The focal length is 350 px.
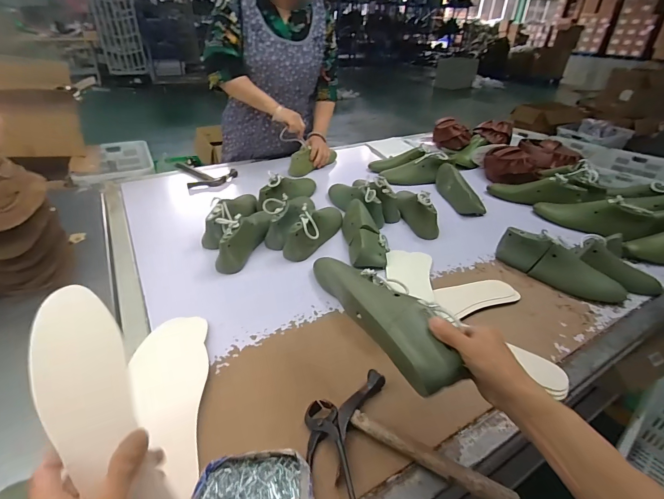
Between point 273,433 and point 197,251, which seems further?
point 197,251

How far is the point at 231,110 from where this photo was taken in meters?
1.318

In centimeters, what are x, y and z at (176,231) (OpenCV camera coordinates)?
(-40.4, -4.7, 90.6)

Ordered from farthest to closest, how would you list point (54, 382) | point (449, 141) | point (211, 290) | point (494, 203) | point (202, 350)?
point (449, 141) > point (494, 203) > point (211, 290) > point (202, 350) > point (54, 382)

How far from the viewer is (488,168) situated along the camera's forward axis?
1294 mm

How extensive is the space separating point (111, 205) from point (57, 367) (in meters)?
0.829

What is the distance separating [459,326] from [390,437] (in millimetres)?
170

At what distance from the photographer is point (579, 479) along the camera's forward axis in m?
0.326

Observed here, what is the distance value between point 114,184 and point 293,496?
1099mm

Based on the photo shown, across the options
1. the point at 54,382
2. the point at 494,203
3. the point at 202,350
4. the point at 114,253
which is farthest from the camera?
the point at 494,203

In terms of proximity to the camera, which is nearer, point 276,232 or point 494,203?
point 276,232

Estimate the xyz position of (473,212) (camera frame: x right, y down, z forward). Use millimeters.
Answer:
(418, -109, 1034)

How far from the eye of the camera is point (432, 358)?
393 mm

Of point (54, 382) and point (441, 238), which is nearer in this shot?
point (54, 382)

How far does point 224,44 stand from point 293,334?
98.6 cm

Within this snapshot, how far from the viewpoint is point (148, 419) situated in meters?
0.448

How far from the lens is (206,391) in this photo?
0.503 m

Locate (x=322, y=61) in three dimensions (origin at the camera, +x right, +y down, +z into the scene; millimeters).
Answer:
(-36, -701, 1306)

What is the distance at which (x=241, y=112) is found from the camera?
1.294 m

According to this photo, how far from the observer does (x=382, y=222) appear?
93.5 cm

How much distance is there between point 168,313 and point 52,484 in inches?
15.66

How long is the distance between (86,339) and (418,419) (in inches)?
16.86

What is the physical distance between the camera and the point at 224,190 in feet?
3.809
